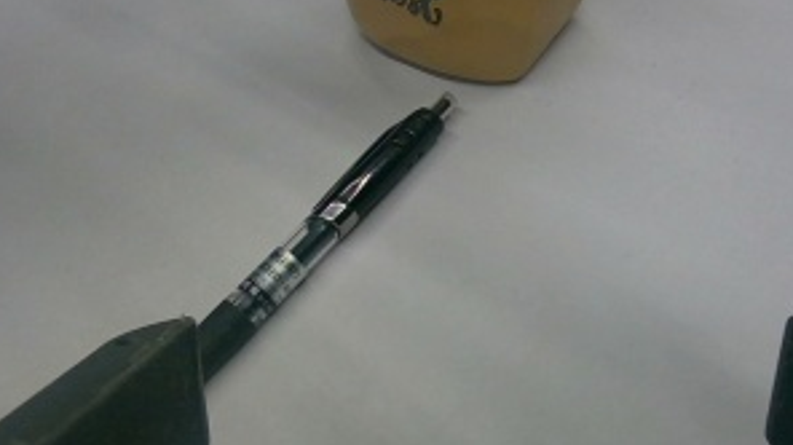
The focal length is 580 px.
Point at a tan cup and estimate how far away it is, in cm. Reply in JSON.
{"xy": [467, 25], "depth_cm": 17.8}
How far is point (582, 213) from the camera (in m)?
0.170
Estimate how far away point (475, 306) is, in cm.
16.0
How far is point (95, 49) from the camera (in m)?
0.242
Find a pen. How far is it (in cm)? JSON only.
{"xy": [325, 213], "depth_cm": 17.1}
